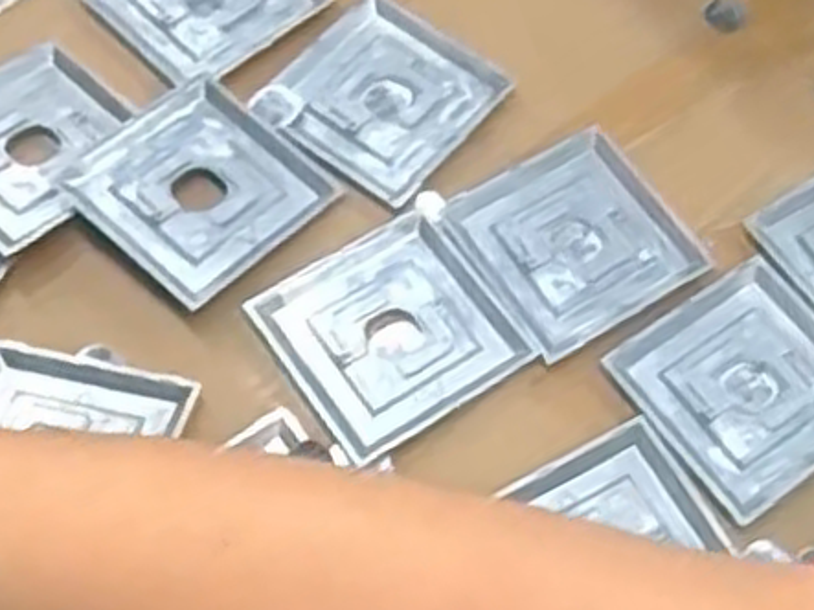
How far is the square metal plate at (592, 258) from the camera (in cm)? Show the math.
Endpoints: (488, 292), (653, 192)
Actual span: about 8.6 cm
Apparent span = sqrt((653 - 488)^2 + (292 - 192)^2) = 193 px
Focal length: about 1230 px
Depth = focal length * actual span / apparent span = 1230 * 8.6 / 193 = 54.8 cm
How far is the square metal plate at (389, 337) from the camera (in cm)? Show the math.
Endpoints: (298, 391), (472, 277)
Actual span: about 8.8 cm
Apparent span = sqrt((472 - 298)^2 + (391 - 277)^2) = 208 px
Depth = focal length * actual span / apparent span = 1230 * 8.8 / 208 = 52.0 cm
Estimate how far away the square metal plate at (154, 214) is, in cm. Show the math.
Endpoints: (128, 122), (272, 250)
Actual span: about 8.5 cm
Apparent span = sqrt((272 - 128)^2 + (250 - 122)^2) = 193 px
Depth = focal length * actual span / apparent span = 1230 * 8.5 / 193 = 54.2 cm
